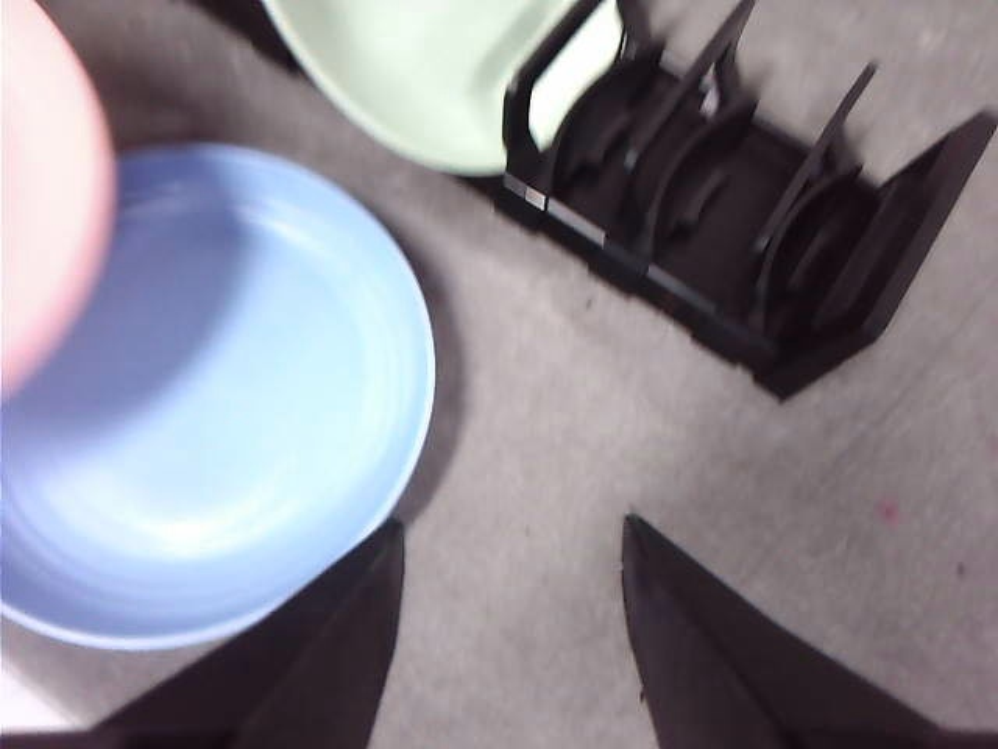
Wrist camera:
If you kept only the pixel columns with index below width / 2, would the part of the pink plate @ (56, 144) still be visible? yes
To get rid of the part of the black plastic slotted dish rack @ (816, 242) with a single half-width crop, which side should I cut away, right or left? right
